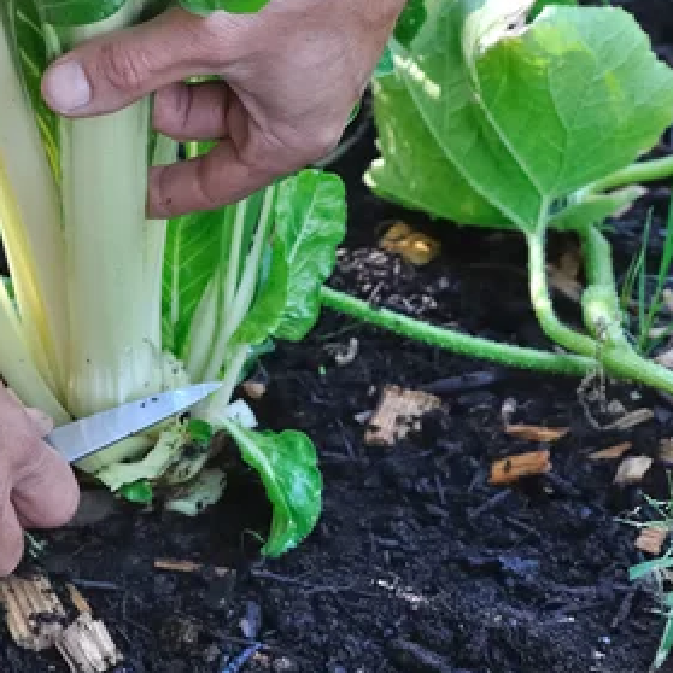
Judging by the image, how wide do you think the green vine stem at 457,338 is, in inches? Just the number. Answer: 0.4
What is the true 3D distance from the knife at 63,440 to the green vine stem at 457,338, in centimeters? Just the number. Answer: 21.1
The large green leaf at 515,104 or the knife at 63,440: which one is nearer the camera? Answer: knife
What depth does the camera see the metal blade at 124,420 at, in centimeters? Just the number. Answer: 101.7
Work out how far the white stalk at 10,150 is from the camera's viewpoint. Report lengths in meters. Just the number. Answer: 1.008
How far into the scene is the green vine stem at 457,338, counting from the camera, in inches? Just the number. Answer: 44.4
